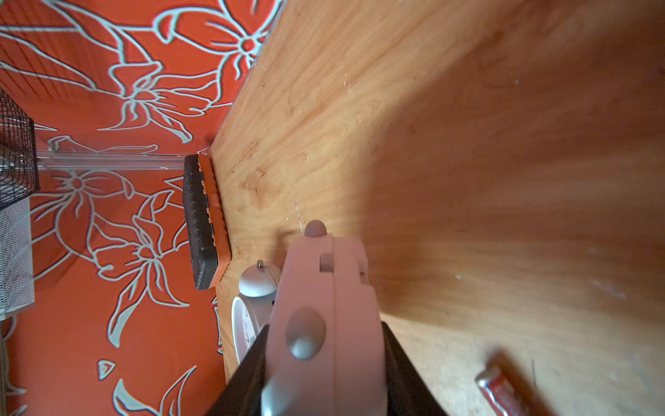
Taking the point at (273, 285) as the reference, how far behind it is the point at (239, 346) in depth (centimetres)? A rough figure will do.
With the point at (273, 285) set to zero depth, the point at (239, 346) sits at 5 cm.
So how far away from us is the point at (429, 19) in this picture (centimetres)? A rough figure will do.
The picture puts the point at (429, 19) at a depth of 12 cm.
Please report the distance between the lens and the point at (495, 82). (in centimetres) A rough figure will do.
From where the picture was taken, the point at (495, 82) is about 10 cm away.
Distance of the point at (296, 33) from the lens (centimetres)? A rough figure will do.
Relative to the camera, the point at (296, 33) sits at a depth of 23 cm.
Could you estimate how far the point at (530, 317) is from the camera (centimetres)? A rough figure will do.
The z-distance from the camera to the point at (530, 317) is 10 cm.
